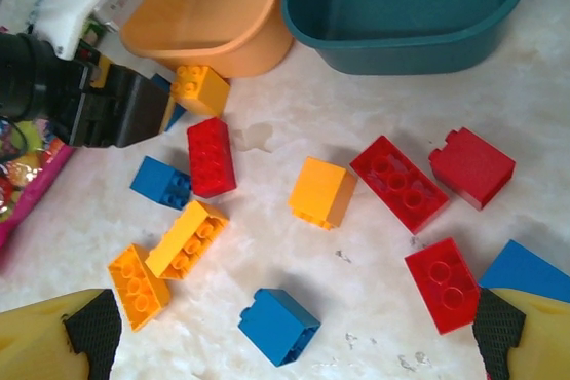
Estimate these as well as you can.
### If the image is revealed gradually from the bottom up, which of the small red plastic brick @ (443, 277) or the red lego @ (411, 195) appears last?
The red lego.

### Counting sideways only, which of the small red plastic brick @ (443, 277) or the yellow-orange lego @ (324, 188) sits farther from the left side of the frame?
The small red plastic brick.

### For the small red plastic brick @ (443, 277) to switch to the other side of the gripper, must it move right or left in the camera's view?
Left.

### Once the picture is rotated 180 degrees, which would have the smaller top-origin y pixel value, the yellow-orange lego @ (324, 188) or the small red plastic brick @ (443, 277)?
The small red plastic brick.

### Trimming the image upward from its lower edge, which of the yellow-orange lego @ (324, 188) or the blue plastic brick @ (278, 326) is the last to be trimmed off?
The yellow-orange lego.

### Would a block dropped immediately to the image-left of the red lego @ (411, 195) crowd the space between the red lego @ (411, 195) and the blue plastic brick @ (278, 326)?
Yes.

